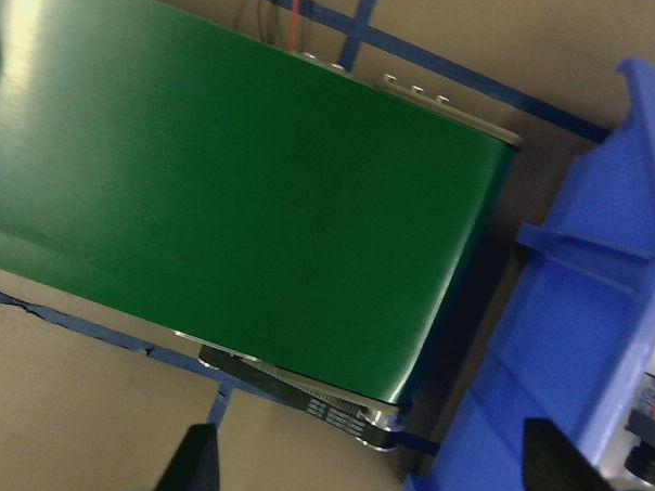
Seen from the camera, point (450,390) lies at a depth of 35 centimeters.
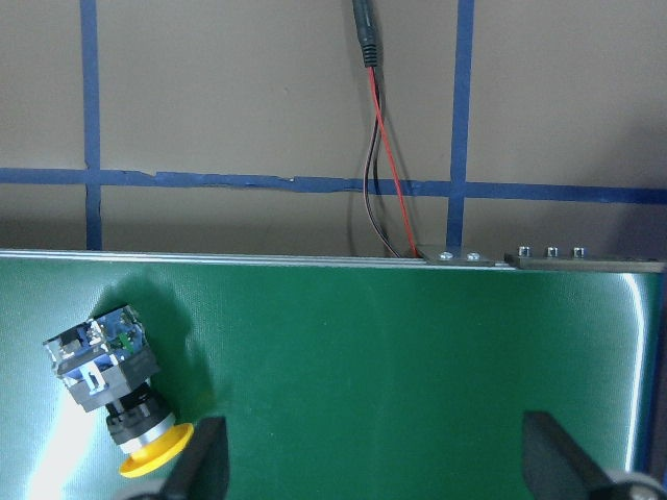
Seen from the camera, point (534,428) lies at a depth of 14 centimeters.
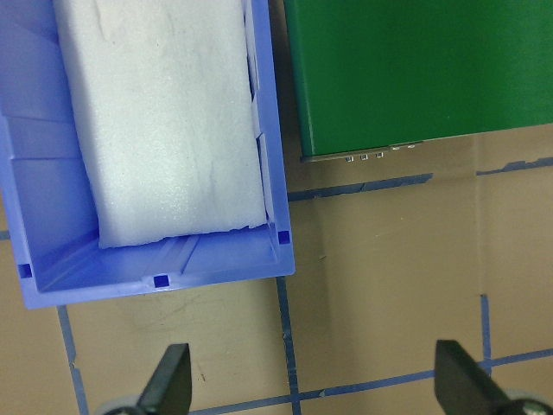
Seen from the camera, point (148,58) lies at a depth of 37 centimeters.
